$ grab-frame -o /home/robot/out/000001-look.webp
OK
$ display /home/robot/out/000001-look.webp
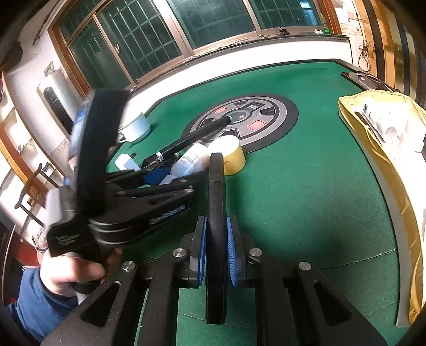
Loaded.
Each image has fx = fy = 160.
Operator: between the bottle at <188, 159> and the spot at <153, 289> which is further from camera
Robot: The bottle at <188, 159>.
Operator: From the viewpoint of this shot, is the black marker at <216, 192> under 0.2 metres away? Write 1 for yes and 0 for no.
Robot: 1
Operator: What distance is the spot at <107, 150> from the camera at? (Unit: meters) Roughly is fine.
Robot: 0.08 metres.
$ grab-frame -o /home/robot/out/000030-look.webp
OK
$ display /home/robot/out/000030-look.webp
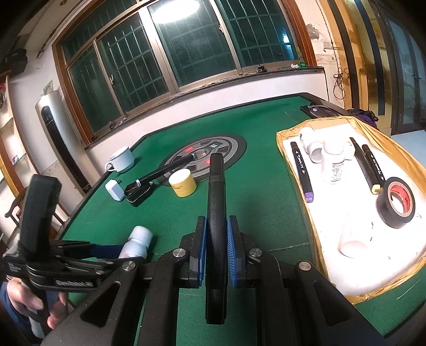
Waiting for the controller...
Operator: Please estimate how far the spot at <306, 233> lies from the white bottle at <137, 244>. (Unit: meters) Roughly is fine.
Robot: 0.20 metres.
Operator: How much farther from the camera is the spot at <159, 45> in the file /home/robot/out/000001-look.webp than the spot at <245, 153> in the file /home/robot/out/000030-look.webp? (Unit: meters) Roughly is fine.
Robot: 0.76 metres.
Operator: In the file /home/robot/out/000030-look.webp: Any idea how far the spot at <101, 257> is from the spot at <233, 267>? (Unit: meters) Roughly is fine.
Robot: 0.20 metres.
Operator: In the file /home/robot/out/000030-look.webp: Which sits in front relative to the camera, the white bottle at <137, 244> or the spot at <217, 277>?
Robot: The spot at <217, 277>.
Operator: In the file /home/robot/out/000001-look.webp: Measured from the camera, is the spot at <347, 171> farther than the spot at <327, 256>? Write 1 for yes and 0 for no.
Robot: 1
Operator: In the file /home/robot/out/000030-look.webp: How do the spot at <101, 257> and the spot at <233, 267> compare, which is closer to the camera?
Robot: The spot at <233, 267>.
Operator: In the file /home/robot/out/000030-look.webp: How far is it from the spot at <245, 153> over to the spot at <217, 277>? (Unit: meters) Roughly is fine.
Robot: 0.27 metres.
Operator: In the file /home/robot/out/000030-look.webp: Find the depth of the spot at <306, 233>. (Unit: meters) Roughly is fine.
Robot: 0.15 metres.
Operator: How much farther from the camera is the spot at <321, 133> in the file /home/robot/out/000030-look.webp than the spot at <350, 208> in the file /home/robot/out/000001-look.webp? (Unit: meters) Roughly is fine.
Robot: 0.14 metres.
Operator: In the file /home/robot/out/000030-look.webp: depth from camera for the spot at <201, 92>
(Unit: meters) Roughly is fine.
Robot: 1.23 metres.
